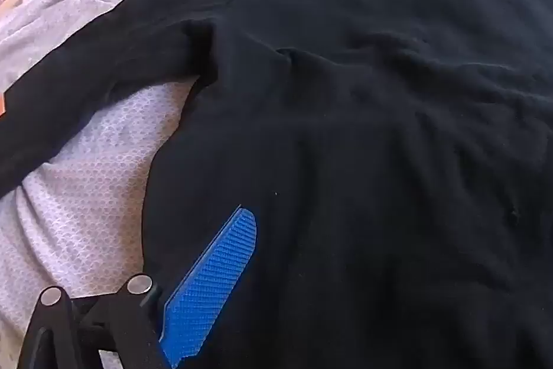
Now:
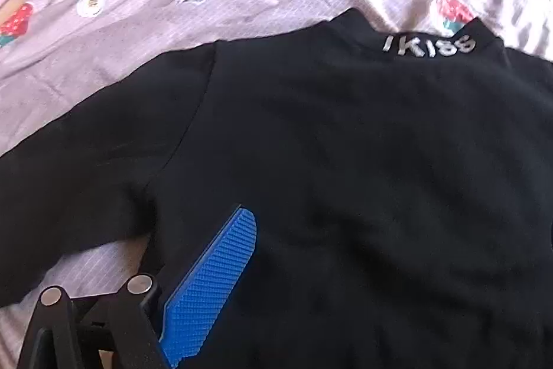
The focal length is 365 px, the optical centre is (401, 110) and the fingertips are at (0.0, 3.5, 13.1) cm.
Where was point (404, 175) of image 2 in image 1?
[429, 13]
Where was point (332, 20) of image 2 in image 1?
out of view
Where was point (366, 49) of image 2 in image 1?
out of view
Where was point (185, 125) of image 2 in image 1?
out of view
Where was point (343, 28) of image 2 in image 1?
out of view
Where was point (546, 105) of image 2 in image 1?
out of view
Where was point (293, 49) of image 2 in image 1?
out of view
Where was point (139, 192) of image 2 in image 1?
[196, 25]
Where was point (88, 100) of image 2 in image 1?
out of view
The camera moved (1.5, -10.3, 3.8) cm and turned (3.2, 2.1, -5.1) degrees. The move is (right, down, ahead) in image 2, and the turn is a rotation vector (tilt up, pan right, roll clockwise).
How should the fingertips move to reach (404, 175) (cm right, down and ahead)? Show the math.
In image 1: (429, 13)
Lens distortion: small
Without the rotation = (429, 13) rotated by (-3.2, -2.1, 5.1) degrees = (423, 37)
Shift in y = 37 − 175 = -138 px
Pixels from centre = 37 − 110 = -73 px
Depth = (focal length × move down − pixels from centre × move ahead) / shift = (365 × (-10.3) − (-73) × 3.8) / (-138) = (-3759.5 − (-277.4)) / (-138) = -3482.1 / (-138) = 25.2 cm
Right of the camera = (x − centre x) × depth / focal length = (404 − 401) × 25.2 / 365 = 0.2 cm
Down from the camera = (y − centre y) × depth / focal length = (175 − 110) × 25.2 / 365 = 4.5 cm
Offset = (right, down, depth) − fingertips = (0.2, 4.5, 25.2) − (0.0, 3.5, 13.1) = (0.2, 1.0, 12.1) cm
Would closing now pinch that exact spot? no
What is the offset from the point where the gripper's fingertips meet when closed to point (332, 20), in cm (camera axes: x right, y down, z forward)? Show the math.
In image 1: out of view, so can't triangulate
Depth by eye ≈ 31.5 cm
Right of the camera ≈ -6.1 cm
Down from the camera ≈ -8.0 cm
Offset = (right, down, depth) − fingertips = (-6.1, -8.0, 31.5) − (0.0, 3.5, 13.1) = (-6.1, -11.5, 18.4) cm
Would closing now pinch that exact spot? no
